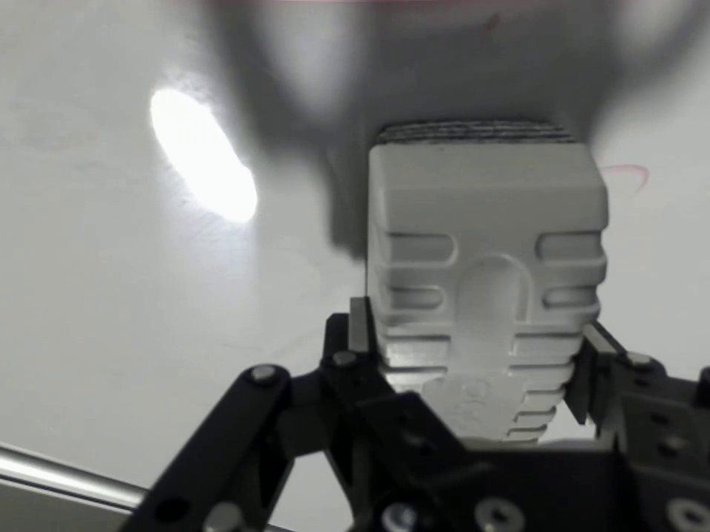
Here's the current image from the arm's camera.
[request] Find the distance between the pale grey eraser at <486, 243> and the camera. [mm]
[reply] The estimated depth of the pale grey eraser at <486, 243> from the camera is 130 mm.
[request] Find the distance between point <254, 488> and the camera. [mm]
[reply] The estimated depth of point <254, 488> from the camera is 99 mm.
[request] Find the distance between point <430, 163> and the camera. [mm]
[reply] The estimated depth of point <430, 163> from the camera is 133 mm.
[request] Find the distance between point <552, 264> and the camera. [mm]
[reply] The estimated depth of point <552, 264> from the camera is 132 mm.
